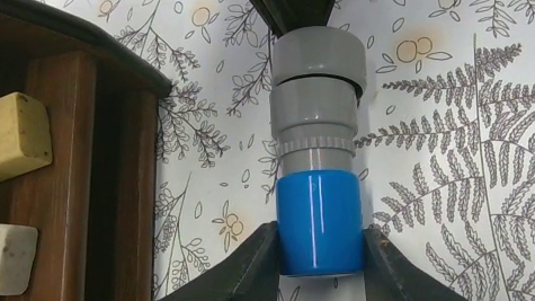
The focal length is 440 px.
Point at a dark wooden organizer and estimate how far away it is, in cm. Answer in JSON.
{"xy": [80, 193], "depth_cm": 14.0}
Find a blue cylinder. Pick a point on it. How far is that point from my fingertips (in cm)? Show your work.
Where the fingertips would meet: pixel (321, 237), depth ≈ 14.9 cm
Blue cylinder: pixel (318, 201), depth ≈ 13.2 cm
Forward = object depth − fingertip depth = 13.2 − 14.9 = -1.7 cm
Right of the fingertips ≈ -0.1 cm
Down from the fingertips ≈ -1.3 cm
Straight-line distance = √(forward² + right² + down²) = √((-1.7)² + (-0.1)² + (-1.3)²) = 2.1 cm
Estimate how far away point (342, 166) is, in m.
0.14
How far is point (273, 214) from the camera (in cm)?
16.6
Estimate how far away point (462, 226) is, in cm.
14.7
